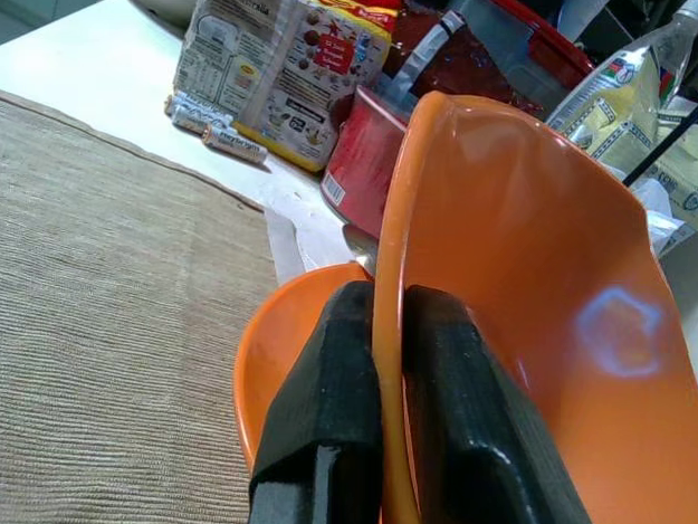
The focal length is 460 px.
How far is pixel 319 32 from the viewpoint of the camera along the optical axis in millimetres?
341

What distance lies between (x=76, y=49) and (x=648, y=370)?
15.98 inches

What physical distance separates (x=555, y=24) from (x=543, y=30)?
0.123 metres

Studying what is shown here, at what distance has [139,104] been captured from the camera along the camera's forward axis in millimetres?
309

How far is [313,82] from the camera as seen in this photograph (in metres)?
0.357

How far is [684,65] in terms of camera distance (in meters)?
0.425

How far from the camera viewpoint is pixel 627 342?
0.202 meters

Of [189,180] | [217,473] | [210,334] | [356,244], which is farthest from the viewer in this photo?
[356,244]

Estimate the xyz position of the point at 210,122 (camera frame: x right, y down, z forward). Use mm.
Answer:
(-101, -101, 327)

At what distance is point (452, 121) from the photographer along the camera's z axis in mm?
119

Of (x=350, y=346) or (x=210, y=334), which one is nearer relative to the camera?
(x=350, y=346)

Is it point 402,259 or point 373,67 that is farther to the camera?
point 373,67

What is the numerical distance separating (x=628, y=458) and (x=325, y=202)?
259mm

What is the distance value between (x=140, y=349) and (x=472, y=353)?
12.3 centimetres

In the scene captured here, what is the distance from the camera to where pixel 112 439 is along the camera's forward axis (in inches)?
4.84

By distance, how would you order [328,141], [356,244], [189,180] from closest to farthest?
[189,180] → [356,244] → [328,141]

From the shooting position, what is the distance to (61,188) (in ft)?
0.632

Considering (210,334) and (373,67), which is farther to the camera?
(373,67)

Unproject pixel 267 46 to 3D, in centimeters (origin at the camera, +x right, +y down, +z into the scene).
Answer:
(-6.3, -16.5, 34.4)

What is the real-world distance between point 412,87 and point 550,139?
0.903ft

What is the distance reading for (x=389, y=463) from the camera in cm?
6.3

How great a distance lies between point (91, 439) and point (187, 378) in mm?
36

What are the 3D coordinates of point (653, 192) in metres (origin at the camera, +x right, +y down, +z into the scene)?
(0.186, -0.042, 0.273)
